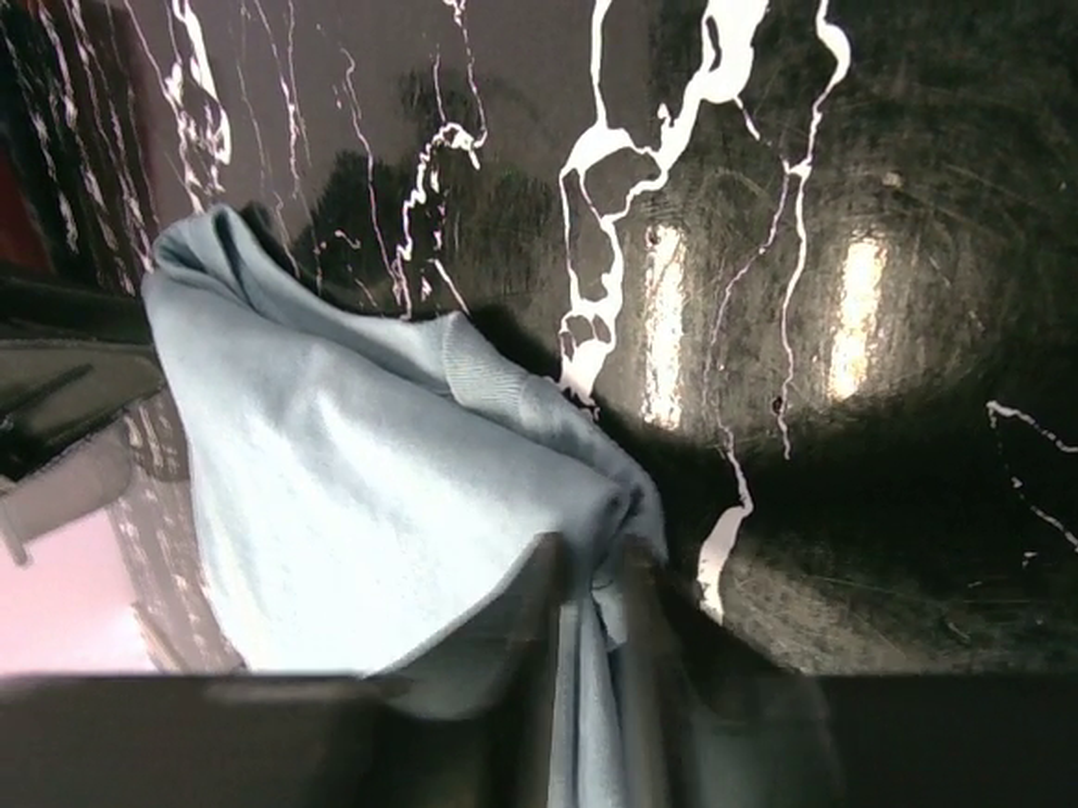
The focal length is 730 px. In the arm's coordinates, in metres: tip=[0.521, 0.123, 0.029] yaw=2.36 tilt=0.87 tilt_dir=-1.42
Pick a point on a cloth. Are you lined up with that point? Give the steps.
Cloth: pixel (380, 464)
Going straight down, the gripper lands at: (591, 547)
Gap right in the picture ≈ -0.070 m
Gap up in the picture ≈ 0.001 m
Picture right, in the arm's axes = (cos(yaw), sin(yaw)) = (cos(2.36), sin(2.36)) = (-0.710, 0.704)
Picture up, in the arm's axes = (-sin(yaw), cos(yaw)) = (-0.704, -0.710)
Move = gap right × picture right + gap up × picture up = -0.070 × (-0.710, 0.704) + 0.001 × (-0.704, -0.710) = (0.049, -0.050) m
Goal = tip + move = (0.521, 0.123) + (0.049, -0.050) = (0.570, 0.073) m
Length of the move = √(0.049² + (-0.050)²) = 0.070 m
Lined up (within 0.02 m)? 0.070 ≥ 0.02, so no
